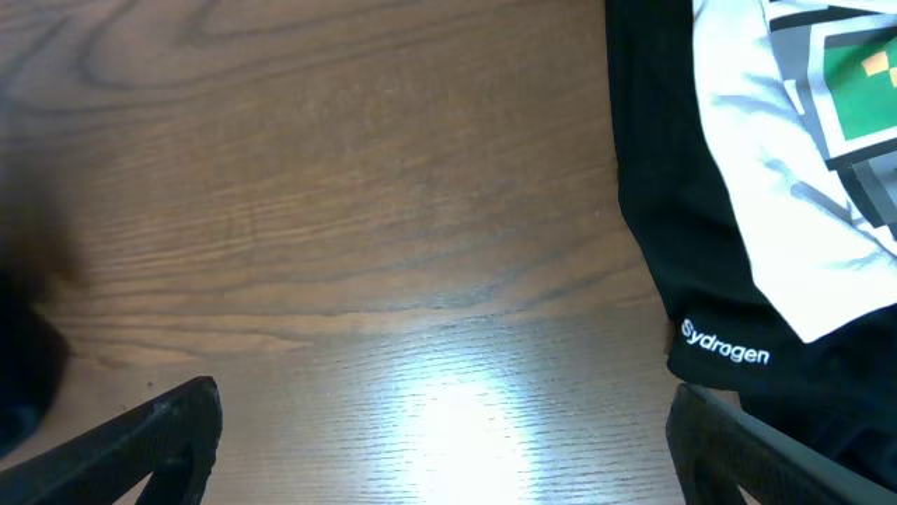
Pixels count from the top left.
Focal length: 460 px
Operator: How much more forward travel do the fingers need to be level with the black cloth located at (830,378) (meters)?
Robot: 0.121 m.
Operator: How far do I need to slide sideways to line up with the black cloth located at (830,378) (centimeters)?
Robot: Right by 20.6 cm.
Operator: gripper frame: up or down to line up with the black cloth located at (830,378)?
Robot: Down.
